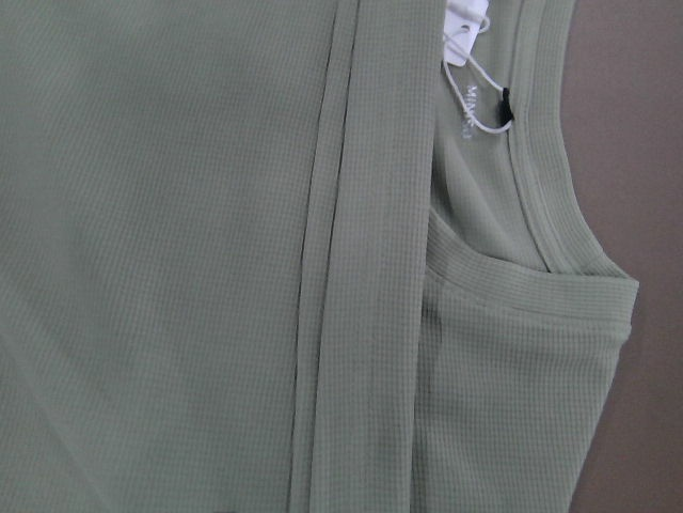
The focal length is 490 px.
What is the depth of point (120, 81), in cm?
21.6
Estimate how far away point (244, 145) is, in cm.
21.2
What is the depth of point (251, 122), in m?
0.214
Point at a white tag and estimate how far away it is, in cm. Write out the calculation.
Location: (467, 16)
Edges: (443, 30), (478, 33)
Size in the image = √((478 − 443)² + (33 − 30)²) = 35 px
Actual size ≈ 1.6 cm
Depth = focal length × actual size / size in the image = 490 × 1.6 / 35 = 22.4 cm
